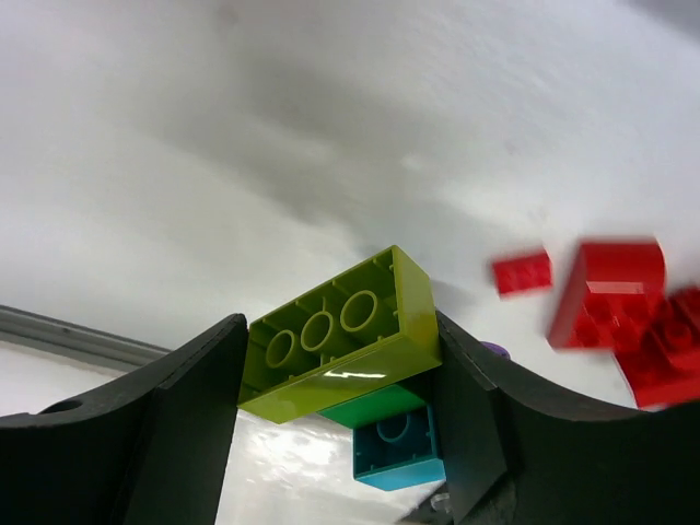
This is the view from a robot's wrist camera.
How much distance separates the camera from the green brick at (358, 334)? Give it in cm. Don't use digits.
Twelve centimetres
